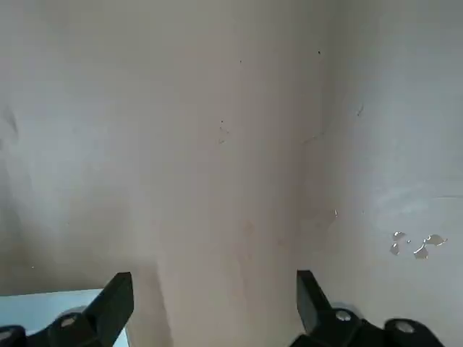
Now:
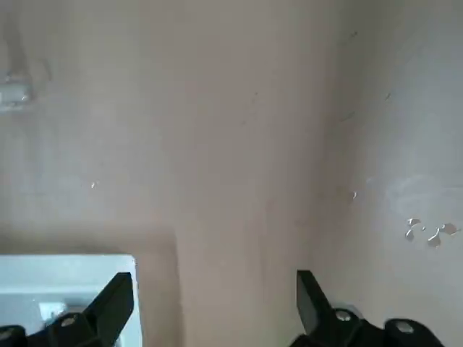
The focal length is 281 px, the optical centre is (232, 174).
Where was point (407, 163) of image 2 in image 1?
[386, 177]
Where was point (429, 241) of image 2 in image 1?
[415, 253]
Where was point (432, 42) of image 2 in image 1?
[399, 55]
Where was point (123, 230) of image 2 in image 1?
[104, 264]
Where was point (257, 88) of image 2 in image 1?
[224, 116]
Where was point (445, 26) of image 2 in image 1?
[411, 39]
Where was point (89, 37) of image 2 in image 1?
[48, 79]
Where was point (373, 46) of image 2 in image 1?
[339, 64]
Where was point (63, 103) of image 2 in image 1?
[30, 146]
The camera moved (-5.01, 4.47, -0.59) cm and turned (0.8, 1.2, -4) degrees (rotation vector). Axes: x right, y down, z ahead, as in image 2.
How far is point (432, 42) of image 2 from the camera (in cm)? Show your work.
Same point in image 1: (399, 55)
Lens distortion: small
Corrected for the turn = (399, 55) rotated by (-0.8, -1.2, 4) degrees = (398, 73)
Disparity in x = 398 - 432 = -34 px
Pixels from centre = 398 - 232 = 166 px
Depth = (focal length * move right - pixels from centre * move ahead) / disparity = (281 * (-5.01) - 166 * (-0.59)) / (-34) = (-1407.81 - (-97.94)) / (-34) = -1309.87 / (-34) = 38.5 cm
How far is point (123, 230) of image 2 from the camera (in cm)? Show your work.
Same point in image 1: (104, 264)
Lens distortion: small
Corrected for the turn = (104, 264) rotated by (-0.8, -1.2, 4) degrees = (90, 260)
Disparity in x = 90 - 123 = -33 px
Pixels from centre = 90 - 232 = -142 px
Depth = (focal length * move right - pixels from centre * move ahead) / disparity = (281 * (-5.01) - (-142) * (-0.59)) / (-33) = (-1407.81 - 83.78) / (-33) = -1491.59 / (-33) = 45.2 cm
